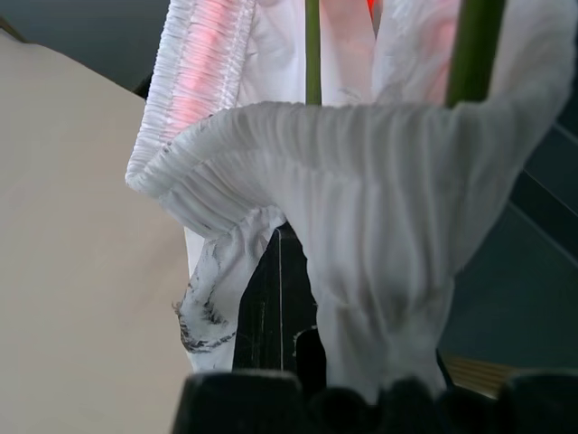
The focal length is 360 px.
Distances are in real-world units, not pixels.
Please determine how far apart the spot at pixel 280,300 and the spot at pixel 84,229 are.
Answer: 23.1 cm.
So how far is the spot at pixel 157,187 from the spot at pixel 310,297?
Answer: 5.7 cm.
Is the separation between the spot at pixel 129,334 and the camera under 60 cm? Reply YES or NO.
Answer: YES.
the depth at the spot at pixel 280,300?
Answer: 7.7 cm.
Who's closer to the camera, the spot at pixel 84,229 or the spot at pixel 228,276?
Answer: The spot at pixel 228,276.
